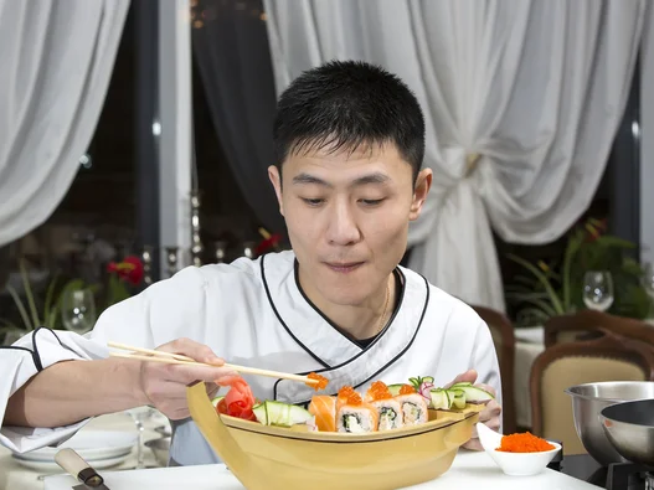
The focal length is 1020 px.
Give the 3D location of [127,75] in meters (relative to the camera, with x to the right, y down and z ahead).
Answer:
(-0.89, -0.76, 4.51)

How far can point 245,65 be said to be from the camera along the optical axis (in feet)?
15.3

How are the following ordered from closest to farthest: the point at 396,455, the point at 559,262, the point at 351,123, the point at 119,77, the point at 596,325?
the point at 396,455, the point at 351,123, the point at 596,325, the point at 119,77, the point at 559,262

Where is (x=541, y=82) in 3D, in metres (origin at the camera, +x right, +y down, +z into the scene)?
(1.10, -0.84, 5.22)

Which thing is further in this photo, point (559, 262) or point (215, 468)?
point (559, 262)

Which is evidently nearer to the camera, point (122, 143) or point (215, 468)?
point (215, 468)

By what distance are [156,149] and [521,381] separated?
1.92m

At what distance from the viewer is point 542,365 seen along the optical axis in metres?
2.94

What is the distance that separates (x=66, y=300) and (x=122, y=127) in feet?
4.83

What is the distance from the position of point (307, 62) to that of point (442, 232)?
1.01 meters

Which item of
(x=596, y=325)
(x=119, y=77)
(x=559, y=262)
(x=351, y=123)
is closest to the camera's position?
(x=351, y=123)

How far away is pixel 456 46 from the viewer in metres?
4.89

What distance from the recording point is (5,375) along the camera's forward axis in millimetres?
1474

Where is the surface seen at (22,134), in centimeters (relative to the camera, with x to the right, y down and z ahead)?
(-124, -45, 413)

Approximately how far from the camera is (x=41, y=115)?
4149 millimetres

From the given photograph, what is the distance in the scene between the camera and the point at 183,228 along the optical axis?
14.9 feet

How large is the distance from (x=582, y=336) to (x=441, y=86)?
1.70 m

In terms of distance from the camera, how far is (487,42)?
5050 mm

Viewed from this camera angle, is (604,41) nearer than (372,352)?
No

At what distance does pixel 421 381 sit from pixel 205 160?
133 inches

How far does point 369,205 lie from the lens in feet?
5.06

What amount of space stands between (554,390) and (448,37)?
7.74 feet

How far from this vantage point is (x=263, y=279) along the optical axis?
181 centimetres
